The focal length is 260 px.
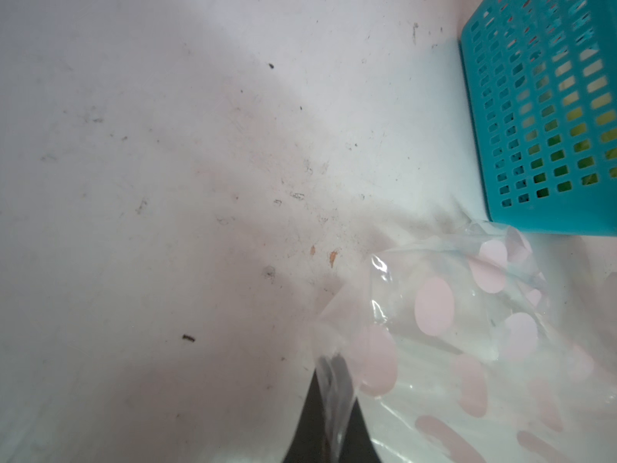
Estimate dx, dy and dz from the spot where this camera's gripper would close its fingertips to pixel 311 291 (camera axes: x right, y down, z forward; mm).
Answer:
(-6, -22, 29)

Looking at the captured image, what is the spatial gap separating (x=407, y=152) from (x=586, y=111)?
112 mm

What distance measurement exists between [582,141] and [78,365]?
0.272 metres

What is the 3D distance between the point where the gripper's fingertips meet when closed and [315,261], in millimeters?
48

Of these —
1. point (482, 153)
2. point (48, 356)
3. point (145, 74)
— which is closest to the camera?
point (48, 356)

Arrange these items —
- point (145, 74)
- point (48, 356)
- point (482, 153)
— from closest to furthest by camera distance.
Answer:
point (48, 356) < point (145, 74) < point (482, 153)

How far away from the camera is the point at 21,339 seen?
8.0 centimetres

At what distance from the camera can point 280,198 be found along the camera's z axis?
0.408ft

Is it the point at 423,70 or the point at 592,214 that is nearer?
the point at 592,214

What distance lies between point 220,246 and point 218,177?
27 mm

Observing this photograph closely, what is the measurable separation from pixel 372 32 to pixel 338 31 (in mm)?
34

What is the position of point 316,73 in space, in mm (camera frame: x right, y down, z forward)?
(5, -85, 147)

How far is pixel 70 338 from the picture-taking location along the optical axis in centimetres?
8.4

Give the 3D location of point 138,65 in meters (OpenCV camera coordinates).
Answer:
(-0.065, -0.061, 0.105)

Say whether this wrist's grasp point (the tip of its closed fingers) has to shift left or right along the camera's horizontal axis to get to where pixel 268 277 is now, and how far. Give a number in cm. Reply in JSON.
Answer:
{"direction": "left", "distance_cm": 2.5}

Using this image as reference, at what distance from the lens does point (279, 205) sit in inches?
4.86

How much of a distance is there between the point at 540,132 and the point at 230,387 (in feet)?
0.808

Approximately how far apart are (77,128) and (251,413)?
115mm

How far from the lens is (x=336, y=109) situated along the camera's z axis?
5.90 inches

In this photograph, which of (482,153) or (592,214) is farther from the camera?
(482,153)

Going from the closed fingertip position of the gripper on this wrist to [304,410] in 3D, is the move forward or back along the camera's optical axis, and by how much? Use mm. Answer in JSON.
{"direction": "back", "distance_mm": 25}

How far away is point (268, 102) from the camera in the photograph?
0.129 meters

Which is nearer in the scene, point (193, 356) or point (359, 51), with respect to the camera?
point (193, 356)

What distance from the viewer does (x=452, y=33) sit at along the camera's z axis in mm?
243

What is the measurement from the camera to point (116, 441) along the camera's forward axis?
86 millimetres

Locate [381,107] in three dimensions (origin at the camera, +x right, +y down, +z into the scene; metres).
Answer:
(0.050, -0.079, 0.170)

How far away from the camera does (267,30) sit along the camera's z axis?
0.136 m
